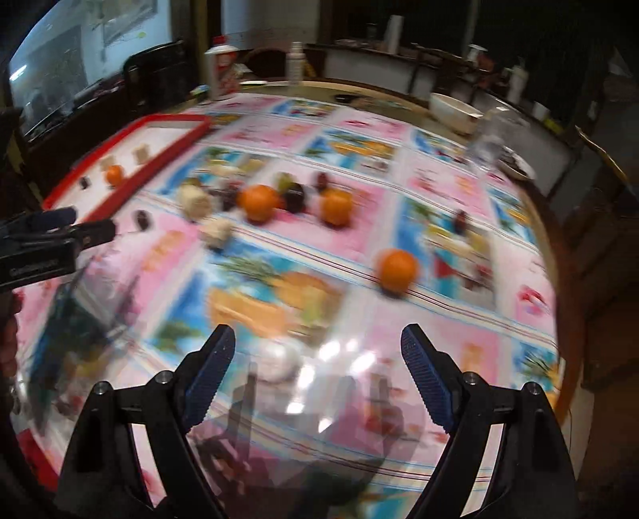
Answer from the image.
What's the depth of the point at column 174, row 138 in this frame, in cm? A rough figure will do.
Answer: about 34 centimetres
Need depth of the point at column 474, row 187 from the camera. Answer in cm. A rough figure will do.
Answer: about 32 centimetres
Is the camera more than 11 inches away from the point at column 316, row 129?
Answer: yes
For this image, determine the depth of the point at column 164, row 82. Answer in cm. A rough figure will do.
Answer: about 46 centimetres
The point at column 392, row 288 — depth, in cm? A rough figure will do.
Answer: about 19 centimetres
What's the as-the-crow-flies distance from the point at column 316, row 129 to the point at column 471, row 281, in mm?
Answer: about 337 millimetres
